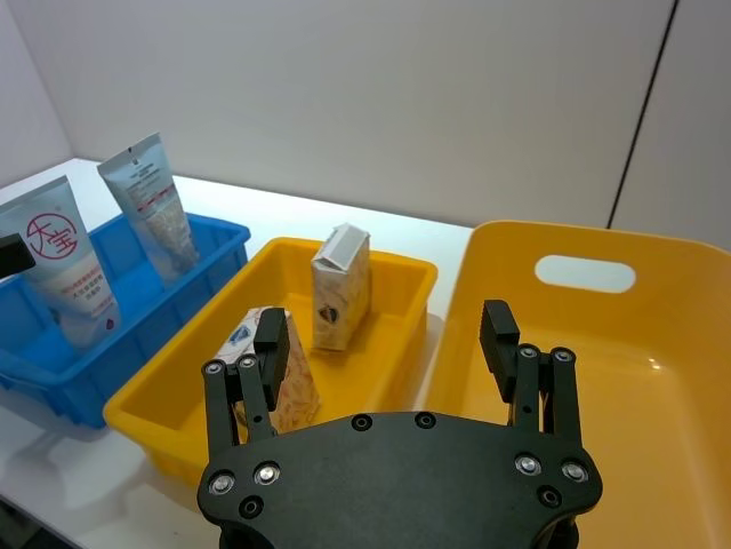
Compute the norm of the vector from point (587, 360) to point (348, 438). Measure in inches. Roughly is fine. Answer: 15 inches
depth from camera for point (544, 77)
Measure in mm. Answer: 468 millimetres
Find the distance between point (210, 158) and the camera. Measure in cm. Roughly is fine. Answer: 74 centimetres
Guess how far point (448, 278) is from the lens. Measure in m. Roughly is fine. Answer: 0.53 metres
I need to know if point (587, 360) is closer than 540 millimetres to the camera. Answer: Yes
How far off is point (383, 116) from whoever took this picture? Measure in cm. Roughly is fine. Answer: 58 centimetres
